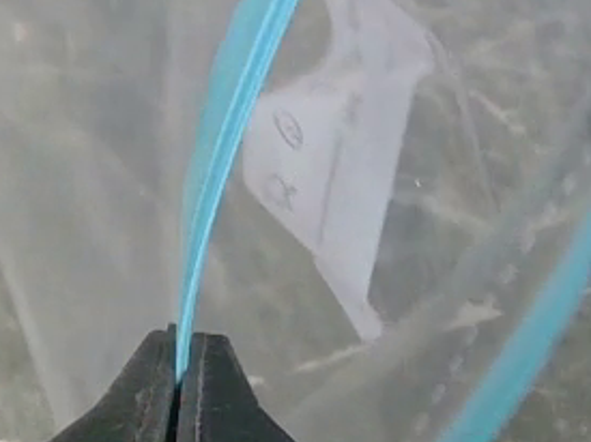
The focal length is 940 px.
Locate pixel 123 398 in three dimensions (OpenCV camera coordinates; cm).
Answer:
(-2.1, 2.1, 11.0)

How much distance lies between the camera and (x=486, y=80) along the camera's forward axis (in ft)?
1.47

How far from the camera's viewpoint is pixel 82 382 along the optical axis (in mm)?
356

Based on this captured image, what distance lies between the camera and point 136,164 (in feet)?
1.21

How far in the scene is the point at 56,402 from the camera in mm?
353

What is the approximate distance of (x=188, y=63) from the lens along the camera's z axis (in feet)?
1.27

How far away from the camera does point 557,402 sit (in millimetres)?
422

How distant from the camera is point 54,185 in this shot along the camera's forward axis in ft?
1.18

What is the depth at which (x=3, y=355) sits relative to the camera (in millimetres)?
350

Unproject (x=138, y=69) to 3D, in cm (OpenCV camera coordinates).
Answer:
(-6.4, -6.1, 37.7)

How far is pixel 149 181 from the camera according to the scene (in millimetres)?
369
